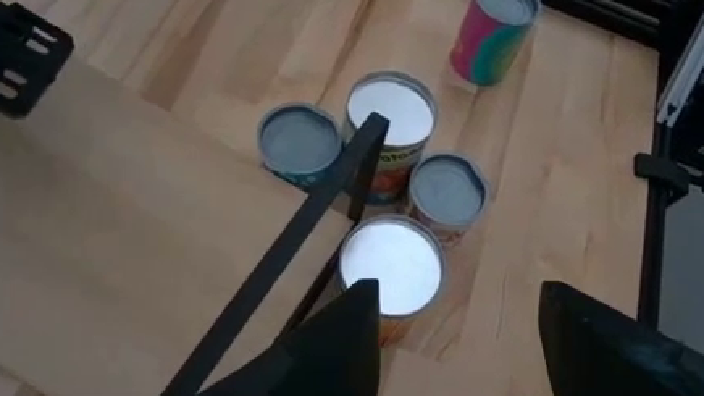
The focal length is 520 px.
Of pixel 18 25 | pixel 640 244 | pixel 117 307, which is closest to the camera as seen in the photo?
pixel 18 25

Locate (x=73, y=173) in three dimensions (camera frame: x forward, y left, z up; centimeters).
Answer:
(39.6, 19.4, 1.6)

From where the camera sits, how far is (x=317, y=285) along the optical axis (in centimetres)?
39.0

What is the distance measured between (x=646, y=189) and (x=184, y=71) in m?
0.459

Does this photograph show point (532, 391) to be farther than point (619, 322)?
Yes

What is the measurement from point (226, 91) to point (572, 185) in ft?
1.106

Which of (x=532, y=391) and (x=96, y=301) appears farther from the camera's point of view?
(x=532, y=391)

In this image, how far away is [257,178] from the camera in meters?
0.409

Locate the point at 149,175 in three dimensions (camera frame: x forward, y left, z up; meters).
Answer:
(0.402, 0.145, 0.016)

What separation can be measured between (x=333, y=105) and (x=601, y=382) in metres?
0.445

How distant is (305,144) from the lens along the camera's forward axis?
0.419 m

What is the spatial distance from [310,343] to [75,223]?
354 mm

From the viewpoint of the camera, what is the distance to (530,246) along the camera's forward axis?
0.455 meters

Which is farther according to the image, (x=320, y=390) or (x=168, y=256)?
(x=168, y=256)

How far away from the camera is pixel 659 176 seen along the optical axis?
49.8 centimetres

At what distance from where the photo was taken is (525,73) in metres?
0.550

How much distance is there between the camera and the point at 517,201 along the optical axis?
0.476m

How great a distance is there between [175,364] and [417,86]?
0.837ft

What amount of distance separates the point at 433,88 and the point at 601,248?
22.6cm

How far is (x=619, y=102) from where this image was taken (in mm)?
548

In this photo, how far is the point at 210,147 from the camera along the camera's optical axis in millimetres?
418

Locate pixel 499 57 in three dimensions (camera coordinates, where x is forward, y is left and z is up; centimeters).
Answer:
(49.8, -14.4, 13.6)

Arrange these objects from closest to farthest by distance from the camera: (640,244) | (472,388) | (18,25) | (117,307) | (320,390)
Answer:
1. (320,390)
2. (18,25)
3. (117,307)
4. (472,388)
5. (640,244)
